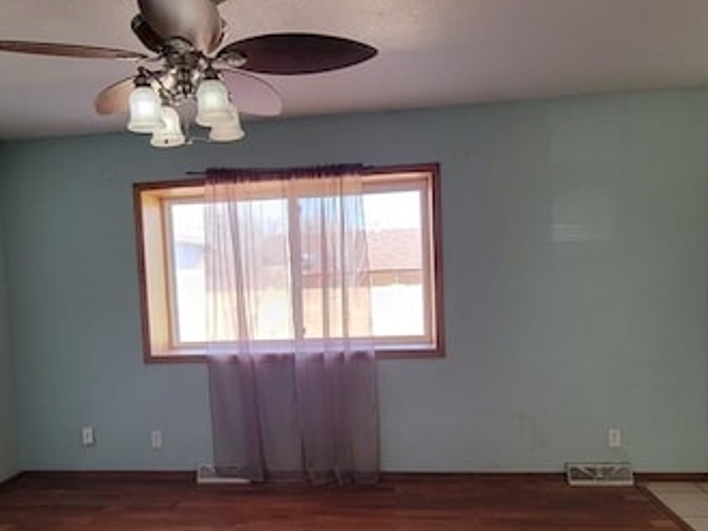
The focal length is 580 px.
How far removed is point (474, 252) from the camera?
12.2ft

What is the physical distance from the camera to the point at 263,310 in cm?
373

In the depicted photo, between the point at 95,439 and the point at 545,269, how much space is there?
3.25 meters

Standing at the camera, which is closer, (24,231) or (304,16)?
(304,16)

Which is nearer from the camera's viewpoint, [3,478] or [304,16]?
[304,16]

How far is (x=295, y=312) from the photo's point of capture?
12.2 ft

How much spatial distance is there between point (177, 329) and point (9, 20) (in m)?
2.31

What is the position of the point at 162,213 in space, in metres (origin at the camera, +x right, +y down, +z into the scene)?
(-1.35, -0.35, 4.03)

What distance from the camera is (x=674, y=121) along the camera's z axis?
365cm

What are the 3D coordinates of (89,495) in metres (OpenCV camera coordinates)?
(-1.74, 1.51, 3.58)

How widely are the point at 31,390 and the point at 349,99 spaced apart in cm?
296

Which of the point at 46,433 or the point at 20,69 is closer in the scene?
the point at 20,69

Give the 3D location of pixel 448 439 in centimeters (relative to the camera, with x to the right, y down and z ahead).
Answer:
(61, 115, 373)

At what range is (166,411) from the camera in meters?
3.87

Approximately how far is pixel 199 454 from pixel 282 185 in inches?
75.3

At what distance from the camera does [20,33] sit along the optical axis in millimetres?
2315

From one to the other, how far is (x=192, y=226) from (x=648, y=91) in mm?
2978

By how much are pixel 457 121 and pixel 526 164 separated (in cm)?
51

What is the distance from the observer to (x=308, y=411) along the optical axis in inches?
146

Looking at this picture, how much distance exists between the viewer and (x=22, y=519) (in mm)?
3216

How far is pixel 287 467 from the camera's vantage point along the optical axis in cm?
374
